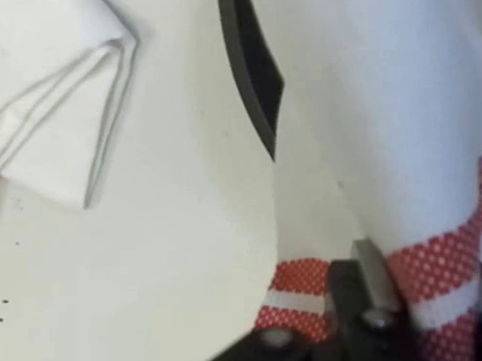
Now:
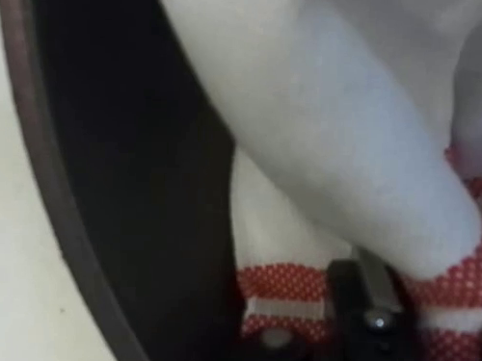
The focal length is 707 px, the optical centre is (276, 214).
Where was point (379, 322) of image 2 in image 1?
on the gripper
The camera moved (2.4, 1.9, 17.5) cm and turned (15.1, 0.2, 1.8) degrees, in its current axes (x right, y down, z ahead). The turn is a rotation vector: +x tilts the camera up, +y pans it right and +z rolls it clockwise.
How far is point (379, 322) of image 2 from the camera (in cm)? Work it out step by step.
In image 1: it moves with the camera, so can't triangulate
Depth by eye ≈ 12.9 cm
